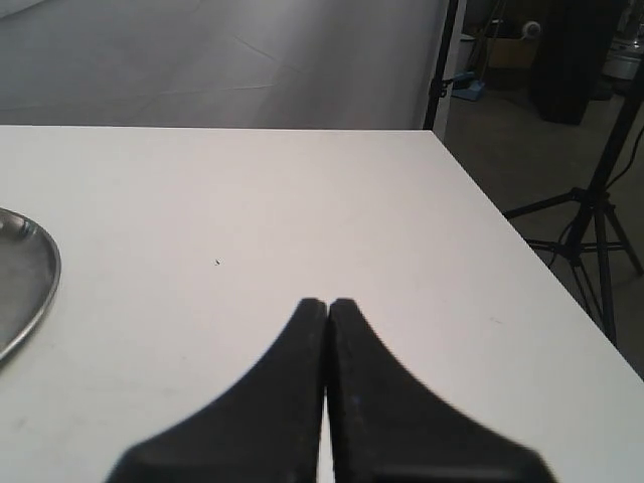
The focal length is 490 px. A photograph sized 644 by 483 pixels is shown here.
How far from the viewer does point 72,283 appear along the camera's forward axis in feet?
1.289

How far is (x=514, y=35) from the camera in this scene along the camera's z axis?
3.242m

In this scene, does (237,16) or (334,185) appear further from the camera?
(237,16)

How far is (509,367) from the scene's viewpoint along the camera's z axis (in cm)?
35.4

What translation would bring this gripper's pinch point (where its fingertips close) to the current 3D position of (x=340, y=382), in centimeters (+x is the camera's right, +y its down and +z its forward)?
(0.2, -0.7, -3.8)

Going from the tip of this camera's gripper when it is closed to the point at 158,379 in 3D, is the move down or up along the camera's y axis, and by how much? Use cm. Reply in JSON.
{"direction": "down", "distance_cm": 6.9}

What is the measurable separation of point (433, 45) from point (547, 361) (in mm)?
909

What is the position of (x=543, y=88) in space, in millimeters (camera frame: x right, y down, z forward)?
(1320, -790, 2966)

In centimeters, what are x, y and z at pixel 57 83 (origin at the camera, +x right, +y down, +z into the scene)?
(-53.2, -27.9, 101.2)

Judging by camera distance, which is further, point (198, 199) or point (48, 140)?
point (48, 140)

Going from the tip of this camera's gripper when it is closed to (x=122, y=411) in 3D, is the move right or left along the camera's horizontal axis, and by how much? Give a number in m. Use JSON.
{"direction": "left", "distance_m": 0.122}

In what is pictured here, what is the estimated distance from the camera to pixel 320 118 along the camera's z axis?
114.4cm

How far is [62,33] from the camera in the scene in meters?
0.967

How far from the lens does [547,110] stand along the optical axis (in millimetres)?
2898

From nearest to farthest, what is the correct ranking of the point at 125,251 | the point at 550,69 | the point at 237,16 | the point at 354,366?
the point at 354,366 < the point at 125,251 < the point at 237,16 < the point at 550,69

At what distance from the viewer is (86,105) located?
1.044 meters

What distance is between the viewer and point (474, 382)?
341 millimetres

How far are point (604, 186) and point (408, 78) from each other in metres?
0.553

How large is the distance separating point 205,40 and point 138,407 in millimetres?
871

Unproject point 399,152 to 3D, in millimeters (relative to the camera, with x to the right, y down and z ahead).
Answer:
(104, -91, 652)

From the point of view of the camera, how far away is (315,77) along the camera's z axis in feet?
3.599

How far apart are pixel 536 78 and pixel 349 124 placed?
2385mm

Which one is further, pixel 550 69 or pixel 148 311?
pixel 550 69

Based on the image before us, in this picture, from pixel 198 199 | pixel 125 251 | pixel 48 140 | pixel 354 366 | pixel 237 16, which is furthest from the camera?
pixel 237 16

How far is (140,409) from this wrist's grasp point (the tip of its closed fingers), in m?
0.229

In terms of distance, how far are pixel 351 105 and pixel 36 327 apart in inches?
35.60

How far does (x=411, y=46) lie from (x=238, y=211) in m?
0.770
